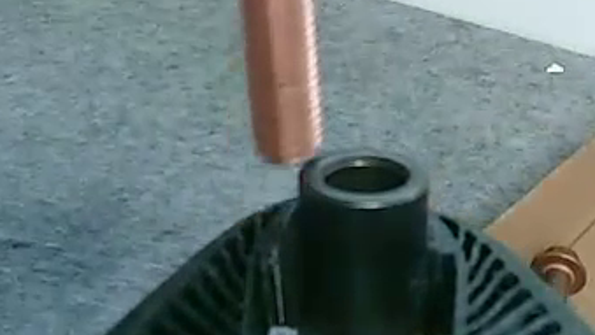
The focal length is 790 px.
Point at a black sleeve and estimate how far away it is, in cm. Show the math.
Location: (357, 309)
Opposite edges: (276, 285), (429, 285)
Size in pixels = 429 - 276 = 153 px
Physical size ~ 2.2 cm
Distance from the camera = focal length * physical size / size in pixels = 790 * 2.2 / 153 = 11.4 cm
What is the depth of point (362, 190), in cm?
12.1
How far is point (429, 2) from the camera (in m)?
0.546
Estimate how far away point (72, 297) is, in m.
0.294
